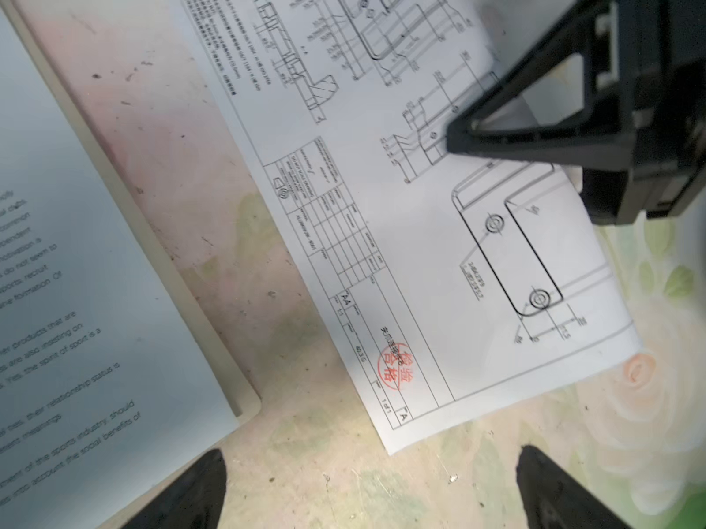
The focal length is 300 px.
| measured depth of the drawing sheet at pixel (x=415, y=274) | 170 mm |
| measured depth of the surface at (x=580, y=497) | 62 mm |
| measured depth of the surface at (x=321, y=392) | 161 mm |
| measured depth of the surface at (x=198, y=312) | 159 mm |
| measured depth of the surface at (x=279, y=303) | 167 mm |
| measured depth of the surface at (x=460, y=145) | 150 mm |
